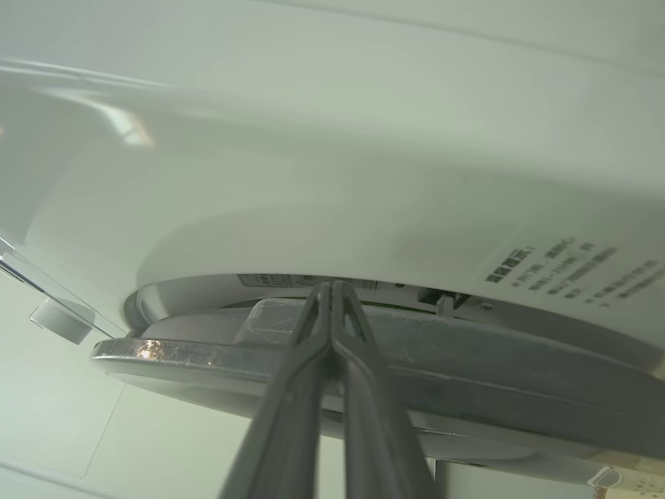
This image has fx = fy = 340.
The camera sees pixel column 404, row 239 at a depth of 12 cm.
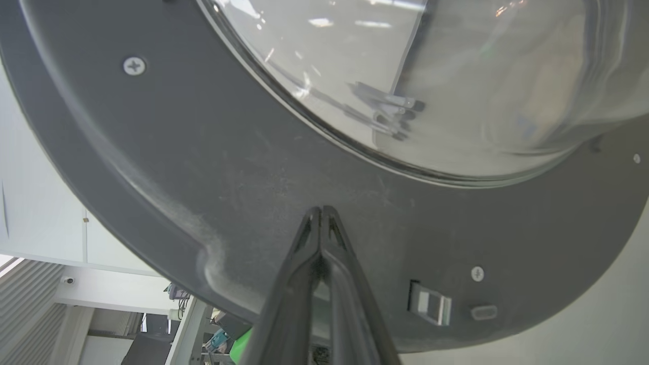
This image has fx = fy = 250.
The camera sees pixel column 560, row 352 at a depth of 41 cm.
